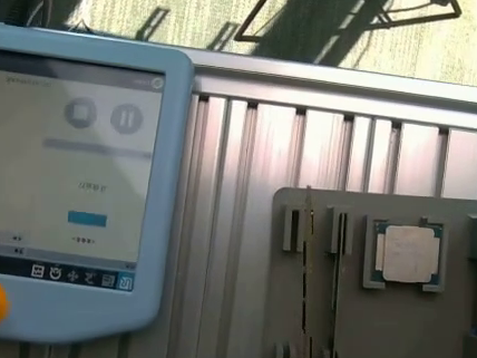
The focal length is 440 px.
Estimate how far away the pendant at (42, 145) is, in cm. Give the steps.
True size ≈ 22.5 cm
Opposite edges: (18, 340), (56, 33)
Size in the image = √((56 - 18)² + (340 - 33)²) = 309 px
Distance from the camera = focal length · true size / size in the image = 440 · 22.5 / 309 = 32.0 cm
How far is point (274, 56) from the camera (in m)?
1.185
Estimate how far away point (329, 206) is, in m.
0.353
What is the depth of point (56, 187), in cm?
32.2
